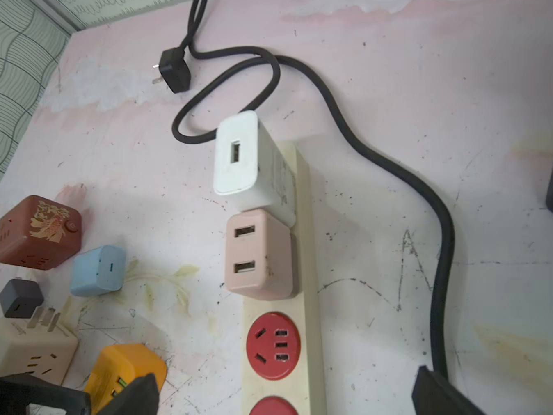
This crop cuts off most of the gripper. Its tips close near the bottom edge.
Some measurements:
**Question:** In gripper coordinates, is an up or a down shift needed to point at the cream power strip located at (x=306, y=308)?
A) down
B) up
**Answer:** A

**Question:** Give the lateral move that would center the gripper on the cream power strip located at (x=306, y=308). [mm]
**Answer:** right: 14 millimetres

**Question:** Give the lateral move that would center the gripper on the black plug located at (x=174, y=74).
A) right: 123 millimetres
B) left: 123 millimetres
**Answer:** B

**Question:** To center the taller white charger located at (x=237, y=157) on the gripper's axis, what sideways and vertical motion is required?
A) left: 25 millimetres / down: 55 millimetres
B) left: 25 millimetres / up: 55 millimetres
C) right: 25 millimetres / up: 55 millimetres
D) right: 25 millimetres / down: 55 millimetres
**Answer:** B

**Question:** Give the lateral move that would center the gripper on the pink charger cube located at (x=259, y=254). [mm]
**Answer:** left: 13 millimetres

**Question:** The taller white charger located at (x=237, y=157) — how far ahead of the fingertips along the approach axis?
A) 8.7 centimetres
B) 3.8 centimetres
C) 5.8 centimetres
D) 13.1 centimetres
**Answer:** A

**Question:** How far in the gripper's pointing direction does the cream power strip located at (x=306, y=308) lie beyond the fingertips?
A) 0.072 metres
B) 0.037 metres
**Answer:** A

